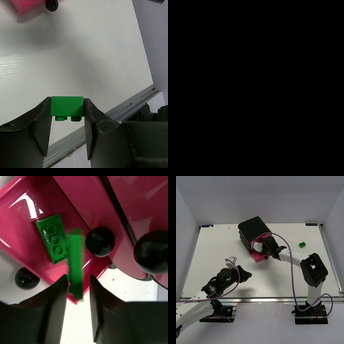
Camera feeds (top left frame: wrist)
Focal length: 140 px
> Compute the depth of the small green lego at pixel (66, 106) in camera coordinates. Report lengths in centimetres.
I'd say 13.3 centimetres.
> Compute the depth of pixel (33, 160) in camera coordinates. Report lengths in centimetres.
I'd say 7.9 centimetres.
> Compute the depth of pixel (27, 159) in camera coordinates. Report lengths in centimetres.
I'd say 7.0 centimetres.
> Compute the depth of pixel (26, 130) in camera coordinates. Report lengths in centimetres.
I'd say 6.6 centimetres.
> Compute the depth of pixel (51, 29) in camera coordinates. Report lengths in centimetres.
I'd say 33.1 centimetres.
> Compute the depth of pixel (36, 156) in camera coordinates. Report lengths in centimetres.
I'd say 8.4 centimetres.
